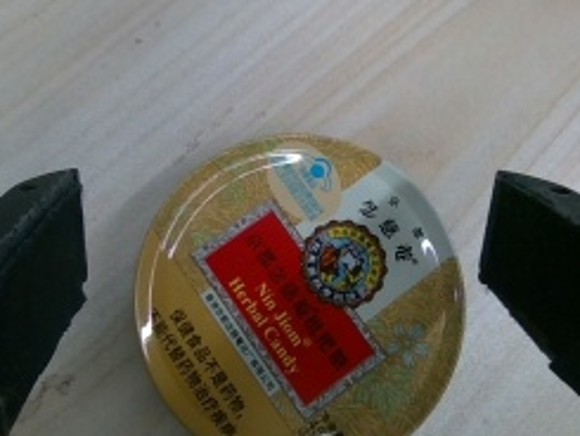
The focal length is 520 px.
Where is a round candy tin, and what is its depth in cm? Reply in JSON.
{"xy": [299, 290], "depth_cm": 10.7}
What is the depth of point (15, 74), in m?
0.14
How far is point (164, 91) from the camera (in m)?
0.14
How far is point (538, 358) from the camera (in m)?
0.13
